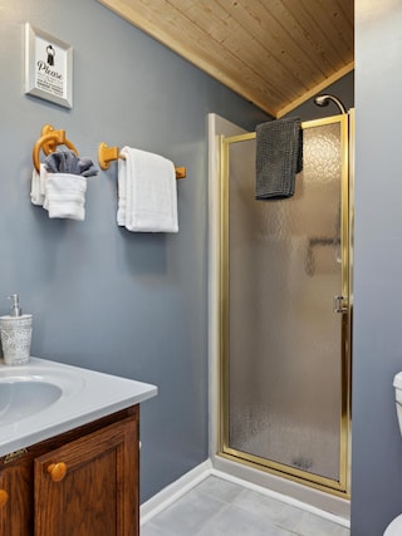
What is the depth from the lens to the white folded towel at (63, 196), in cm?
129.6
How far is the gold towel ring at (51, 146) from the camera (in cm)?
134.6
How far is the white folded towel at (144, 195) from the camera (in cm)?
167.7
